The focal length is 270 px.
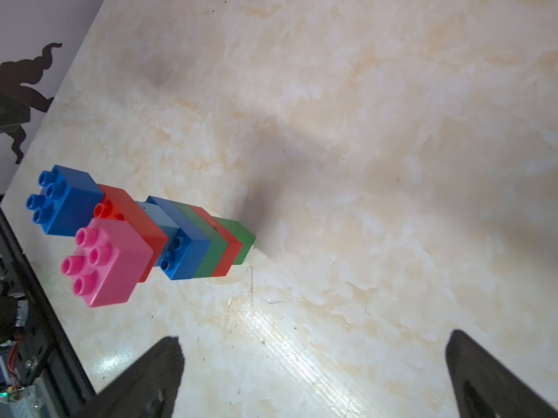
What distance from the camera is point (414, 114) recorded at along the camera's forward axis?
0.229 m

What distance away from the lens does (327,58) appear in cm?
28.5

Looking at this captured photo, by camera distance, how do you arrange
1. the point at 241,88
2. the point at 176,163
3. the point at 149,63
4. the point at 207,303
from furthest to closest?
the point at 149,63 > the point at 176,163 > the point at 241,88 > the point at 207,303

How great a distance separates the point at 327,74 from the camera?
11.08 inches

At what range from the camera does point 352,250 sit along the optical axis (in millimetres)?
240

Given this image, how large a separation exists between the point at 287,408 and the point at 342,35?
0.342m

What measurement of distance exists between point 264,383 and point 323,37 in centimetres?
33.4

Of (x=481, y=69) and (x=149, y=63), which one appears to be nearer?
(x=481, y=69)

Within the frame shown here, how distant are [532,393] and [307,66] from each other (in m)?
0.303

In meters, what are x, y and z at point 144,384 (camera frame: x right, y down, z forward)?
(-0.036, 0.045, 0.084)

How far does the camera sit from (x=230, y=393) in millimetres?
280

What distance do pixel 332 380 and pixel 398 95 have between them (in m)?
0.242

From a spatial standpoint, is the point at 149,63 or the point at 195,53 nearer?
the point at 195,53

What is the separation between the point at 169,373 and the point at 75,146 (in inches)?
21.19

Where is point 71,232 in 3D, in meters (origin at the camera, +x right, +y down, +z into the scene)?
(-0.128, 0.013, 0.192)

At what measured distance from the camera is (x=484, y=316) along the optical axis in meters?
0.183

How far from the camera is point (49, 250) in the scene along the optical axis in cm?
49.1

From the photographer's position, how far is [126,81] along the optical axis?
1.544ft

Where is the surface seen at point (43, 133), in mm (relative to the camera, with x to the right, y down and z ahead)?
(-444, -136, 581)

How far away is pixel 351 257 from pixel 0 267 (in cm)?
64.2

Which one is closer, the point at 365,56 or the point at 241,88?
the point at 365,56

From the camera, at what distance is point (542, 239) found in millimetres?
171

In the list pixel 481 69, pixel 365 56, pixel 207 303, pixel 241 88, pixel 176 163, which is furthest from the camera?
pixel 176 163
